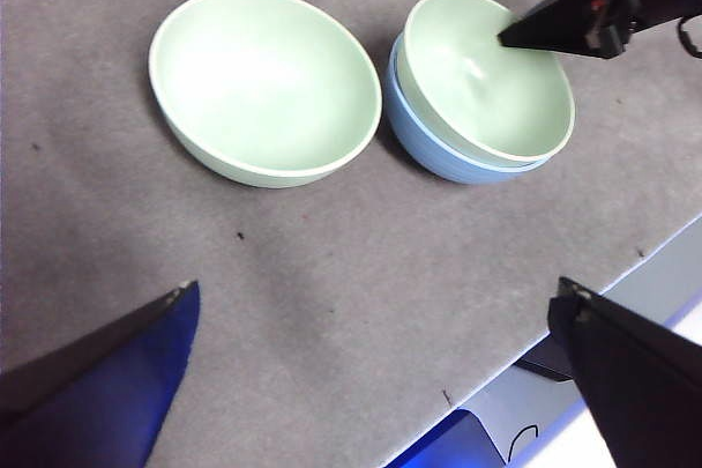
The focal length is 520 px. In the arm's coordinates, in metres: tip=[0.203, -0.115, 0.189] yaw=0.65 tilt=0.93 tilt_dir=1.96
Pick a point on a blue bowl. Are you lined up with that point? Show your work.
Blue bowl: at (432, 153)
Spot straight below the gripper: (269, 408)
Offset right in the image ≈ 0.083 m
Offset up in the image ≈ 0.153 m
Image right, in the arm's axes = (cos(yaw), sin(yaw)) = (cos(0.65), sin(0.65)) = (0.796, 0.605)
Image up, in the arm's axes = (-sin(yaw), cos(yaw)) = (-0.605, 0.796)
Move = offset right · image right + offset up · image up = 0.083 · (0.796, 0.605) + 0.153 · (-0.605, 0.796) = (-0.026, 0.172) m
Goal = tip + move = (0.203, -0.115) + (-0.026, 0.172) = (0.177, 0.057) m
Length of the move = √((-0.026)² + 0.172²) = 0.174 m
Lined up (within 0.02 m)? 0.174 ≥ 0.02, so no
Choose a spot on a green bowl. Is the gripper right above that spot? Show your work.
Green bowl: at (266, 86)
Spot straight below the gripper: (269, 408)
Offset right in the image ≈ -0.026 m
Offset up in the image ≈ 0.207 m
Image right, in the arm's axes = (cos(yaw), sin(yaw)) = (cos(0.65), sin(0.65)) = (0.796, 0.605)
Image up, in the arm's axes = (-sin(yaw), cos(yaw)) = (-0.605, 0.796)
Move = offset right · image right + offset up · image up = -0.026 · (0.796, 0.605) + 0.207 · (-0.605, 0.796) = (-0.146, 0.149) m
Goal = tip + move = (0.203, -0.115) + (-0.146, 0.149) = (0.057, 0.034) m
Length of the move = √((-0.146)² + 0.149²) = 0.209 m
Lined up (within 0.02 m)? 0.209 ≥ 0.02, so no
